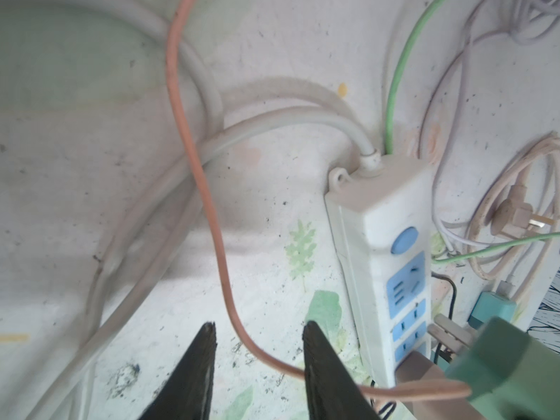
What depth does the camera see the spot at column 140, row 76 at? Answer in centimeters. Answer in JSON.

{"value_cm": 7.7}

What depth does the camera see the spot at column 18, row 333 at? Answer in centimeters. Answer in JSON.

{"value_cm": 8.2}

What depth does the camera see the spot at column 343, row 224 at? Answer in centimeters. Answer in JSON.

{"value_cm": 13.4}

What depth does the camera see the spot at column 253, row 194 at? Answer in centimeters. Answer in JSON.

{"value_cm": 11.4}

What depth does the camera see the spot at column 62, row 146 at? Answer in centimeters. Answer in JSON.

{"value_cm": 7.2}

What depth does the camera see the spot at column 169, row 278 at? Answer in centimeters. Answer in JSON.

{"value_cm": 10.5}

